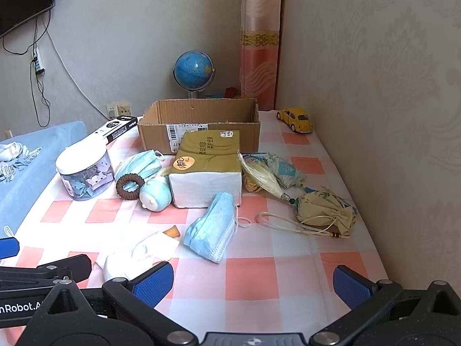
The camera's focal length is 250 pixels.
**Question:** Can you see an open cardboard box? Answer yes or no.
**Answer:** Yes.

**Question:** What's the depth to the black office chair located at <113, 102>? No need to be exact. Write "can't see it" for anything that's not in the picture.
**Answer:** can't see it

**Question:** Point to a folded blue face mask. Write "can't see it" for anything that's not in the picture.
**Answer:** <211, 230>

